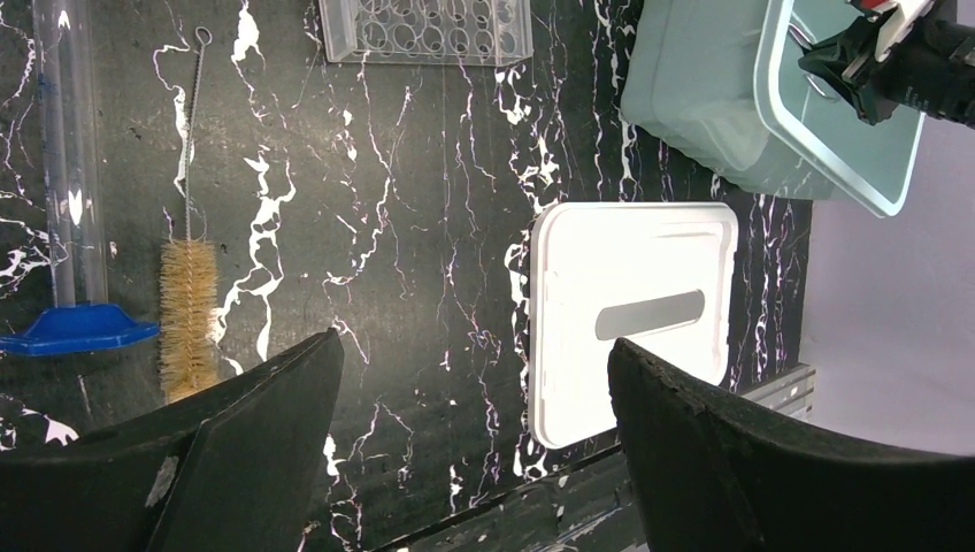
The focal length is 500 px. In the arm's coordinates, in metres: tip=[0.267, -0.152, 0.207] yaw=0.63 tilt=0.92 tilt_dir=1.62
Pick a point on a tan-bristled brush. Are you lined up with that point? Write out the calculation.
Tan-bristled brush: pixel (187, 275)
Spot straight below the gripper: (293, 272)
Gap right in the picture ≈ -0.057 m
Gap up in the picture ≈ 0.005 m
Picture right, in the arm's axes = (cos(yaw), sin(yaw)) = (cos(0.63), sin(0.63)) = (0.808, 0.589)
Picture up, in the arm's axes = (-sin(yaw), cos(yaw)) = (-0.589, 0.808)
Move = gap right × picture right + gap up × picture up = -0.057 × (0.808, 0.589) + 0.005 × (-0.589, 0.808) = (-0.049, -0.030) m
New position = tip + move = (0.267, -0.152) + (-0.049, -0.030) = (0.218, -0.182) m
Length of the move = √((-0.049)² + (-0.030)²) = 0.057 m
Lined up (within 0.02 m)? 0.057 ≥ 0.02, so no
